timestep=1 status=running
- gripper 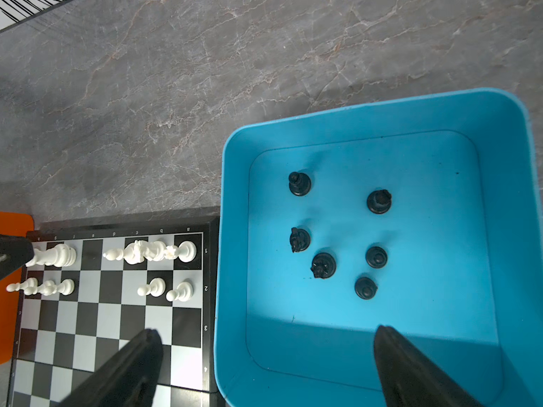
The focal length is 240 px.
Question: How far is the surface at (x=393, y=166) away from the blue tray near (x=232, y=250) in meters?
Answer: approximately 0.144 meters

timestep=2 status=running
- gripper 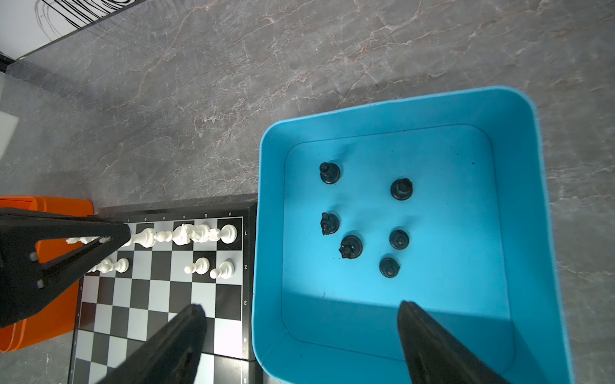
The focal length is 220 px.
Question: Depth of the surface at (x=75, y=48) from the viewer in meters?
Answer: approximately 0.416 meters

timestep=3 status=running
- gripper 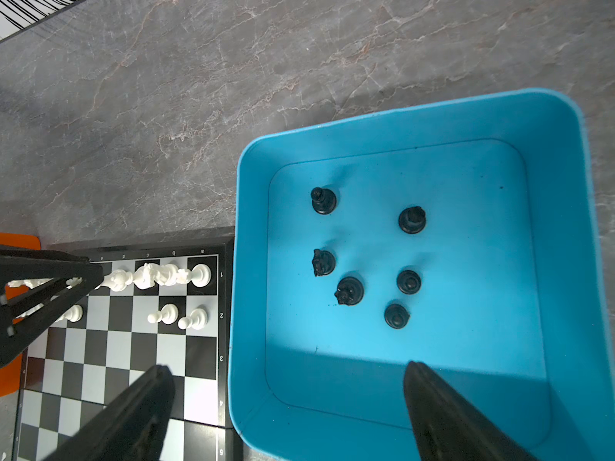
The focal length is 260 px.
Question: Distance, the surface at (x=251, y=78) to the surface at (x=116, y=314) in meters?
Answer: approximately 0.253 meters

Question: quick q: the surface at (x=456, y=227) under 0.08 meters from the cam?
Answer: no

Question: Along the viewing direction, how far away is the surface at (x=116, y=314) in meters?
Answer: approximately 0.238 meters

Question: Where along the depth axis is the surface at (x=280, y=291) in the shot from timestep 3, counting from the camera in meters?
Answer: approximately 0.213 meters

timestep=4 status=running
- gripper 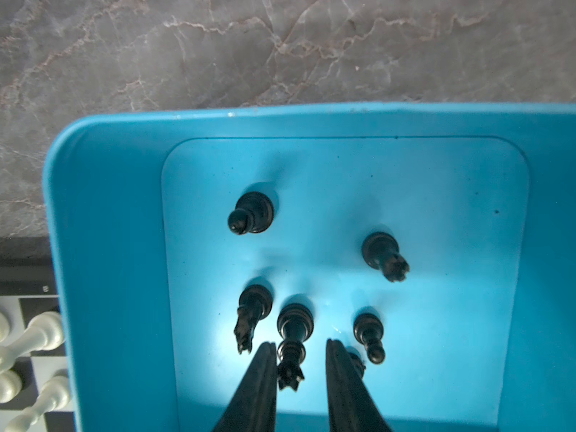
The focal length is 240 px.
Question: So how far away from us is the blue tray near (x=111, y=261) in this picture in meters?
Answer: approximately 0.097 meters

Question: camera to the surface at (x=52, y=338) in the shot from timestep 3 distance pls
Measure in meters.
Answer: approximately 0.259 meters

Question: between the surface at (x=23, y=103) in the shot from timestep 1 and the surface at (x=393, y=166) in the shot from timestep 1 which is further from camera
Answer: the surface at (x=23, y=103) in the shot from timestep 1

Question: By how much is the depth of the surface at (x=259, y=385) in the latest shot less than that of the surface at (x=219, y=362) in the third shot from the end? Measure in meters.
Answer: 0.142 meters

